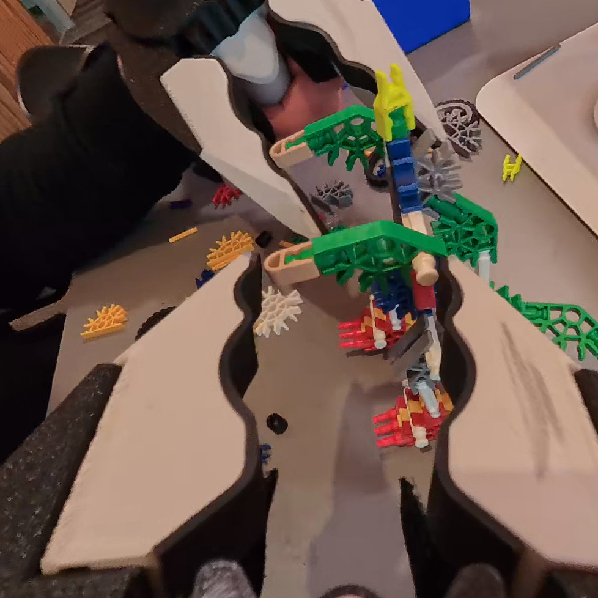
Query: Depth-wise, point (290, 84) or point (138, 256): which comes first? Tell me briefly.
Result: Going with point (290, 84).
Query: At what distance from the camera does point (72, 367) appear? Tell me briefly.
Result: Roughly 38.1 centimetres.
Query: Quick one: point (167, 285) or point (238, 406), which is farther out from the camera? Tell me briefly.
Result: Point (167, 285), it's more distant.
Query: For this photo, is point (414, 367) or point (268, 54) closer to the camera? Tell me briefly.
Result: It's point (414, 367).
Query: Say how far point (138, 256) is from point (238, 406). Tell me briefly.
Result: 37.0 centimetres
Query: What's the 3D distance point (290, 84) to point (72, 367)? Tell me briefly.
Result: Close to 26.0 centimetres.
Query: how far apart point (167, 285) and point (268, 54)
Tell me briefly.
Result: Around 20.7 centimetres.
